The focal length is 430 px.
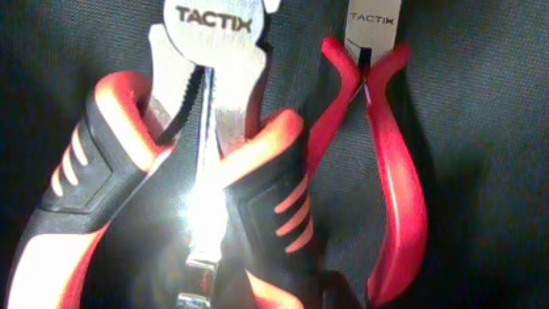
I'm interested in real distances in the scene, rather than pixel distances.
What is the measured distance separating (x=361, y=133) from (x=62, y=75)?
3.43 inches

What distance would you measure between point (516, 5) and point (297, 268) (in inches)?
3.40

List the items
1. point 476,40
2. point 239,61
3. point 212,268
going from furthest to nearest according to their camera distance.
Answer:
point 212,268
point 476,40
point 239,61

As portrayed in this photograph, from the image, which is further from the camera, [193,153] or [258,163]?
[193,153]

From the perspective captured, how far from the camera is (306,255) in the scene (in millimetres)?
81

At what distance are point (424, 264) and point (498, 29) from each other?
0.074 metres

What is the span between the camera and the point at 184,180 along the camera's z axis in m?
0.131

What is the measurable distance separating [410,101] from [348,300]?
0.202 ft

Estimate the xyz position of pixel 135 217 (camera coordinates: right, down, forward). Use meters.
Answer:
(-0.044, 0.020, 0.138)

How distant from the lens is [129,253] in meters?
0.143

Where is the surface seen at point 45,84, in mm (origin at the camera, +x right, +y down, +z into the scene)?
(-66, -20, 124)

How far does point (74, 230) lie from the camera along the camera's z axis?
0.269ft

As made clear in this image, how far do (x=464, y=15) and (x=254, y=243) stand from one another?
80 millimetres

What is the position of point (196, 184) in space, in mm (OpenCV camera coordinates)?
(-23, 9, 130)

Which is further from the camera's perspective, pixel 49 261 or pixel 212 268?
pixel 212 268

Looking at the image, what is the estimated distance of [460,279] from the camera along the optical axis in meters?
0.137

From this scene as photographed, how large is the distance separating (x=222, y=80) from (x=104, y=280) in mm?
102

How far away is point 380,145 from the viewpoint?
0.111 meters

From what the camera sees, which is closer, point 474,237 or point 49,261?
point 49,261

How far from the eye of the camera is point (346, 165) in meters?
0.126

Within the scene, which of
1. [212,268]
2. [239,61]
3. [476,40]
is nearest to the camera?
[239,61]

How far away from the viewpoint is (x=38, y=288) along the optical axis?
85 mm

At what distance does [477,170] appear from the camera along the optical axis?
0.123 m
